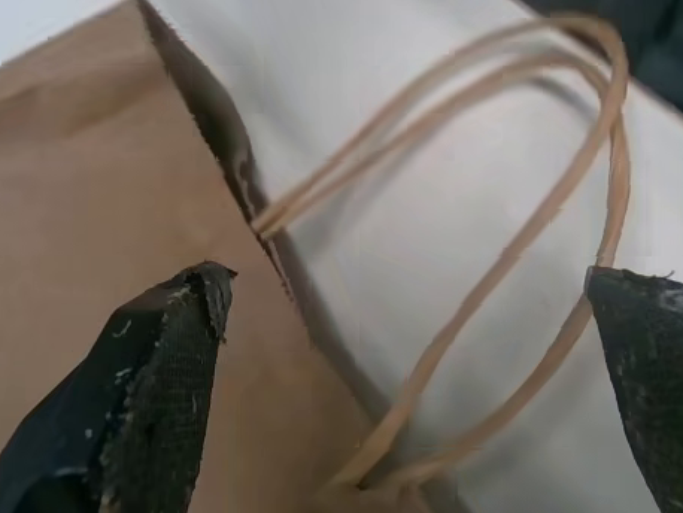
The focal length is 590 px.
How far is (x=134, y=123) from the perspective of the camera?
0.157 m

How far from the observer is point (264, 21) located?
0.215m

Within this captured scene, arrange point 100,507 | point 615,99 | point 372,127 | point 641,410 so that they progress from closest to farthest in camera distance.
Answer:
point 100,507, point 641,410, point 615,99, point 372,127

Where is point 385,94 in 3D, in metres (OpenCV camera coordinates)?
(0.013, -0.049, 0.176)

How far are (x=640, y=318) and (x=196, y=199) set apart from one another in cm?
10.9

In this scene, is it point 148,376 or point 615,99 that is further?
point 615,99

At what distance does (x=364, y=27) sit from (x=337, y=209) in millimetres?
61

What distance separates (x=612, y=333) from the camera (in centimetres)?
9.4

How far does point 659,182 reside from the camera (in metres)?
0.129

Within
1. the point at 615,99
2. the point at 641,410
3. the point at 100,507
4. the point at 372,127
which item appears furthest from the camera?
the point at 372,127

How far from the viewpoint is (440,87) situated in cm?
16.6

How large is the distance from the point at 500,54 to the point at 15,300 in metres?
0.140

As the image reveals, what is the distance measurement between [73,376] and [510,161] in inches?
4.56

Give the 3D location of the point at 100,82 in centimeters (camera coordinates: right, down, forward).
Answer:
(-6.3, -4.6, 15.5)

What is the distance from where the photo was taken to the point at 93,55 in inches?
6.12

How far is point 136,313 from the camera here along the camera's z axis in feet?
0.261

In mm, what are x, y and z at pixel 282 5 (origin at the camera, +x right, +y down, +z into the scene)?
(-21, -92, 212)

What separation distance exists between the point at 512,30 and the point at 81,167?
12.1cm

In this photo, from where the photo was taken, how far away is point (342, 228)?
0.173 metres

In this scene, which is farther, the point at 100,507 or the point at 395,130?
the point at 395,130

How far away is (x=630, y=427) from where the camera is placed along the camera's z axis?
8.8 centimetres
